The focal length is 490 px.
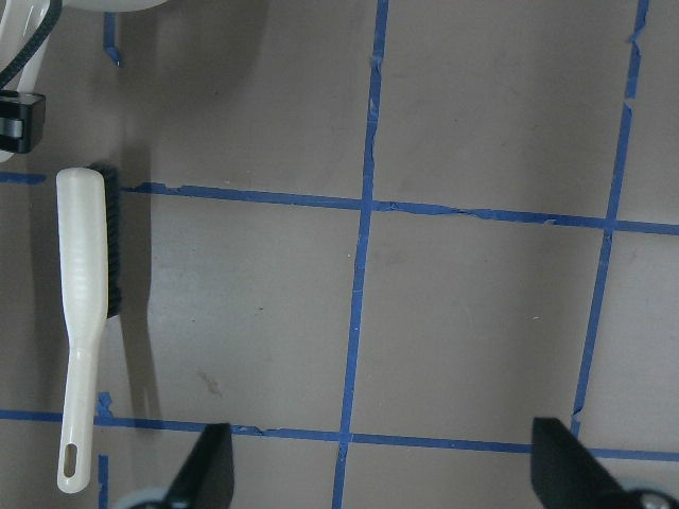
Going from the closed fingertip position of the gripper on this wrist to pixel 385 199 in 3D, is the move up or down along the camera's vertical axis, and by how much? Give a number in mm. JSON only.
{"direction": "up", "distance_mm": 110}

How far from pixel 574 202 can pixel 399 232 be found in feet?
0.56

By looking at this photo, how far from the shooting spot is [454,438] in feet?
1.68

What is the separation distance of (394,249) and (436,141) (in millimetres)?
110

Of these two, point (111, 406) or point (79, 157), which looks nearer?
point (79, 157)

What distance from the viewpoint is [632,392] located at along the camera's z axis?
508 mm

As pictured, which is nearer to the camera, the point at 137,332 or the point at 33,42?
the point at 33,42

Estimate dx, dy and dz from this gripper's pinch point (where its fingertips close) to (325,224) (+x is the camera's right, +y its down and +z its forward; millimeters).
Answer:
(-28, -87, 315)

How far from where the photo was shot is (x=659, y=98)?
46.2 centimetres

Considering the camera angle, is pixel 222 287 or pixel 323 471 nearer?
pixel 222 287

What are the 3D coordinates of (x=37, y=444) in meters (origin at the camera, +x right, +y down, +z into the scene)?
(-0.312, 0.195, 0.503)

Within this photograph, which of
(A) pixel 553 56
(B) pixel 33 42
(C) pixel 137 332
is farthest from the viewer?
(C) pixel 137 332

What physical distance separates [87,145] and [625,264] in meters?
0.53

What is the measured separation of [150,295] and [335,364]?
0.20m

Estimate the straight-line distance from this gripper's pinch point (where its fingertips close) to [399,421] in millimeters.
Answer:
369

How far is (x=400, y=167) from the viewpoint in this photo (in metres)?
0.47

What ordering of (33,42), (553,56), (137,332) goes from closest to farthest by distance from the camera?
(33,42), (553,56), (137,332)

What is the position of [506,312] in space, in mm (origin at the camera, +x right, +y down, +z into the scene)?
(164, 58, 492)

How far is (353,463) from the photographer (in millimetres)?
514

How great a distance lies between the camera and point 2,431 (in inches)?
19.69

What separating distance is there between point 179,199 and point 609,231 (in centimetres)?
41.6

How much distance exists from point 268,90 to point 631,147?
1.139 feet

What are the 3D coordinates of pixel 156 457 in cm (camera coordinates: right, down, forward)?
(-19.1, 20.9, 50.8)

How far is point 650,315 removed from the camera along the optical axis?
495 mm

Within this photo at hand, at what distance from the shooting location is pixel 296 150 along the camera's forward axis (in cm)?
46.3

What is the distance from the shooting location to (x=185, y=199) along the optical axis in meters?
0.47

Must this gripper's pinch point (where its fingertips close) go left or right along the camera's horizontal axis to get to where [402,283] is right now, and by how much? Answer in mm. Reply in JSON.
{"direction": "right", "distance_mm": 48}
